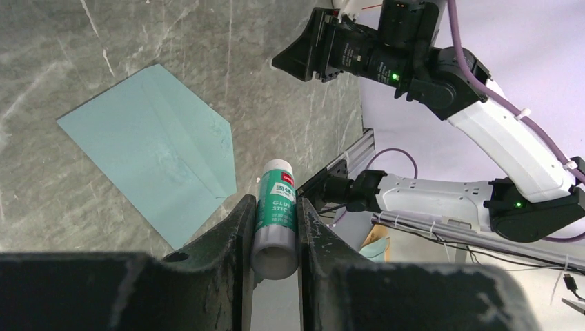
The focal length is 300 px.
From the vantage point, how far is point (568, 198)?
1.247 ft

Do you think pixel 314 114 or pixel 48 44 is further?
pixel 314 114

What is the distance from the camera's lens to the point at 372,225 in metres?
1.000

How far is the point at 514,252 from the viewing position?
786mm

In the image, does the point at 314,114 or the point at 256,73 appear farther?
the point at 314,114

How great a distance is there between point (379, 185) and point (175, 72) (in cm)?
42.6

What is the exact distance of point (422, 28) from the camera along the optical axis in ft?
1.109

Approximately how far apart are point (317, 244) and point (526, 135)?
413mm

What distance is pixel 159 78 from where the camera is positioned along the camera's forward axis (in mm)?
363

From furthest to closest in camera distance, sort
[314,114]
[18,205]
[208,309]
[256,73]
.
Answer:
1. [314,114]
2. [256,73]
3. [18,205]
4. [208,309]

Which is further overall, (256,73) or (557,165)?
(256,73)

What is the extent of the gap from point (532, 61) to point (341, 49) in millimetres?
479

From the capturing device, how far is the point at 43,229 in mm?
295

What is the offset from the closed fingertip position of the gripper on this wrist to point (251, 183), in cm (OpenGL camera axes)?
(-6.4, -1.0, -37.4)

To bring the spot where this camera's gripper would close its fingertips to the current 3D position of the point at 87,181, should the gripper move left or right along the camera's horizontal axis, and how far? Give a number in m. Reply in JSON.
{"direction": "left", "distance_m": 0.216}

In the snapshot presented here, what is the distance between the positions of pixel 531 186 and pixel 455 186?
0.417 feet

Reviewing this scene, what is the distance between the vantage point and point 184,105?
390 millimetres

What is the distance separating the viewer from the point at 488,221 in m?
0.469

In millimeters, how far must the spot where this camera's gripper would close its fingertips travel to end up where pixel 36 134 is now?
277

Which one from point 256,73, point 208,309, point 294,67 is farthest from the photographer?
point 256,73

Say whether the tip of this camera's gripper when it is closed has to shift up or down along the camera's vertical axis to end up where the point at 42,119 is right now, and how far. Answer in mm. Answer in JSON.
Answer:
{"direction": "up", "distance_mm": 64}

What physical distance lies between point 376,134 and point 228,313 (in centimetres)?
88.3

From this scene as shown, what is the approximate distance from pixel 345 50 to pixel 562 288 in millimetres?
849

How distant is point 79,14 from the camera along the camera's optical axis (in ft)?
0.974

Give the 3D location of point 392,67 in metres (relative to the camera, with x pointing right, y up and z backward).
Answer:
(0.131, 0.129, -0.386)

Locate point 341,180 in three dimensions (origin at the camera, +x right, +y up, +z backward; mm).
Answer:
(113, -30, -682)

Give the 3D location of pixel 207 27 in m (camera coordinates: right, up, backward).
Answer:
(-0.117, 0.195, -0.415)
